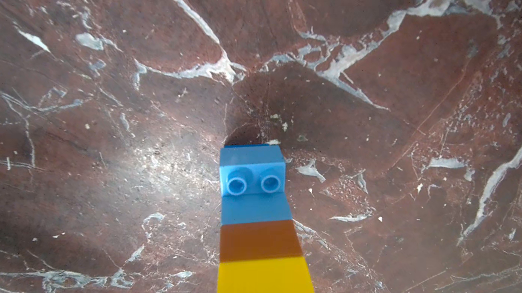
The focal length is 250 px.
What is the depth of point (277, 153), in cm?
13.2
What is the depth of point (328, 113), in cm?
17.4
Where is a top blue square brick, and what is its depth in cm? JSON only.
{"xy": [251, 164], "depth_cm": 11.9}
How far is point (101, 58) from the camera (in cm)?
14.3
